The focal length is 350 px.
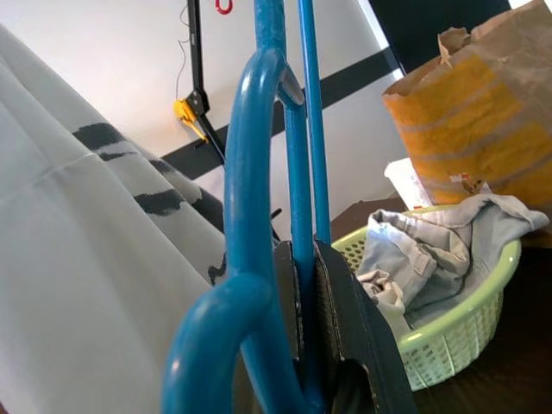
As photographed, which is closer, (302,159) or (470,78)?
(302,159)

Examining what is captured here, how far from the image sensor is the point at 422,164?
45.3cm

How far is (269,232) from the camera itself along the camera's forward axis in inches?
2.30

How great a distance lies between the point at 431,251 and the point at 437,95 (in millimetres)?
193

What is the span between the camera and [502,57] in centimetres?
39.5

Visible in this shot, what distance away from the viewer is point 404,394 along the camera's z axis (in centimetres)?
6.2

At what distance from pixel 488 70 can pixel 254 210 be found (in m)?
0.439

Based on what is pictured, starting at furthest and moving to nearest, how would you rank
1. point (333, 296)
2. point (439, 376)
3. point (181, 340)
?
point (439, 376) → point (333, 296) → point (181, 340)

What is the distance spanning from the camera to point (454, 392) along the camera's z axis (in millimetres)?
291

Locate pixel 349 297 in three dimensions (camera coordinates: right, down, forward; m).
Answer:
(0.016, 0.021, 0.074)

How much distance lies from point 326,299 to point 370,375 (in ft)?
0.059

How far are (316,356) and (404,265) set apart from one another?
40.3 centimetres

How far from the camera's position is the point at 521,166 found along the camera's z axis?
0.386 metres

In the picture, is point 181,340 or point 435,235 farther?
point 435,235

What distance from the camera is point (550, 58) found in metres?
0.402

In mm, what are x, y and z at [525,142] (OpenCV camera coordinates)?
(276, -64, 382)

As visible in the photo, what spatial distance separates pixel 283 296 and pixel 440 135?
1.321 feet

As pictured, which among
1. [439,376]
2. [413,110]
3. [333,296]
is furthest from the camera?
[413,110]

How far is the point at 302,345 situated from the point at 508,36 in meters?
0.480

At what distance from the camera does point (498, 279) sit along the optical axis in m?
0.303

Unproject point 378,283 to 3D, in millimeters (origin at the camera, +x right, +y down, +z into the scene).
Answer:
(127, 102, 431)

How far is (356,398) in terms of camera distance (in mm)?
61

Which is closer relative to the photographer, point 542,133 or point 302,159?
point 302,159
